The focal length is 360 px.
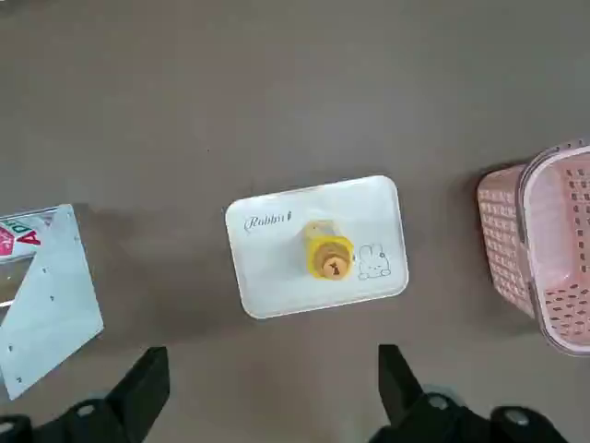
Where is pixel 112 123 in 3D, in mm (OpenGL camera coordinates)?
(-319, 174, -617)

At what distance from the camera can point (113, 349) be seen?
66.5cm

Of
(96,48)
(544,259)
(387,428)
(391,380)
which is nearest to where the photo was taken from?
(387,428)

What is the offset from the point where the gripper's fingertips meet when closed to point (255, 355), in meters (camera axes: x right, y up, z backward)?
(-0.067, -0.195, -0.514)

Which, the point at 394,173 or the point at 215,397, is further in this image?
the point at 215,397

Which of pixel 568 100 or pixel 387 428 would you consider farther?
pixel 568 100

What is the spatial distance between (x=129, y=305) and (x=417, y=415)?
66.6cm

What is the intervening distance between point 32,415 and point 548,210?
1.035 metres

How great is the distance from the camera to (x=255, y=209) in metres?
0.635

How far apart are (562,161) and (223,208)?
602mm

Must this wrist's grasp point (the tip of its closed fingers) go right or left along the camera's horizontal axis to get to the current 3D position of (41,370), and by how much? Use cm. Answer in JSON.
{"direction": "left", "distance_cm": 35.0}

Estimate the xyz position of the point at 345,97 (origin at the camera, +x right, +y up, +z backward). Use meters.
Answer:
(0.085, 0.217, -0.616)

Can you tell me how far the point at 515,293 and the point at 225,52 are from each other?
62.2cm

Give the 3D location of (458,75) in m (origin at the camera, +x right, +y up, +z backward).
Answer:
(0.281, 0.256, -0.614)

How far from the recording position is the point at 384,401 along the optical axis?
126 millimetres

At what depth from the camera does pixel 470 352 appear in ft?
2.213

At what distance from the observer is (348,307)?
0.661 metres

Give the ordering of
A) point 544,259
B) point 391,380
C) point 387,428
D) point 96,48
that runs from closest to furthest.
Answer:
point 387,428 < point 391,380 < point 96,48 < point 544,259

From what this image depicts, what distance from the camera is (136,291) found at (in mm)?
652

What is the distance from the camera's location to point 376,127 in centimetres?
62.3

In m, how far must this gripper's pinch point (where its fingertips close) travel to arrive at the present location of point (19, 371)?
0.487

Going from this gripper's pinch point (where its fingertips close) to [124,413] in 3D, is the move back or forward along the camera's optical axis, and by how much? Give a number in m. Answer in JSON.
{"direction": "back", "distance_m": 0.049}

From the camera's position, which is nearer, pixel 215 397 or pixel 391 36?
pixel 391 36

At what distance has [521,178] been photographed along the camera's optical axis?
47.4cm

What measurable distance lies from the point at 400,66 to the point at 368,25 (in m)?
0.089

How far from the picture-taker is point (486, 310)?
0.665m

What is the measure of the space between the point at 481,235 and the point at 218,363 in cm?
54.2
